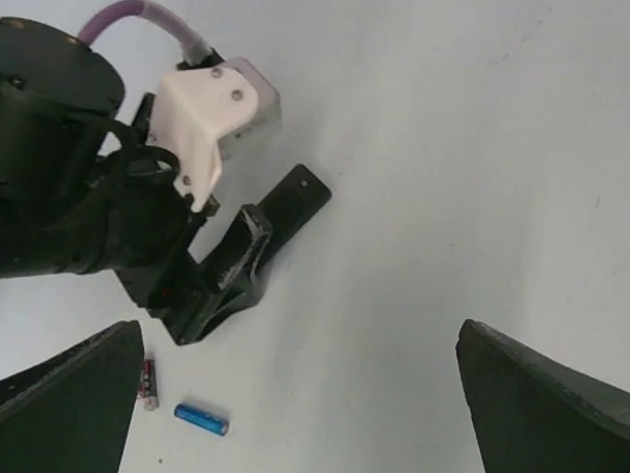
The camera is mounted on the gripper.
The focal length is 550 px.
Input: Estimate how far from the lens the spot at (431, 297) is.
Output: ~35.9 centimetres.
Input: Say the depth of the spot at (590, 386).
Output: ~9.5 centimetres.
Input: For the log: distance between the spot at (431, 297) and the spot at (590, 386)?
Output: ~26.6 centimetres.
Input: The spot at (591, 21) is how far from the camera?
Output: ~38.1 centimetres.
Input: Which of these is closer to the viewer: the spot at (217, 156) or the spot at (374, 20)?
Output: The spot at (217, 156).
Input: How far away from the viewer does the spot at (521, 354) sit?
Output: ~11.2 centimetres.
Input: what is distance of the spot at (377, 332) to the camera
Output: ~36.4 centimetres.
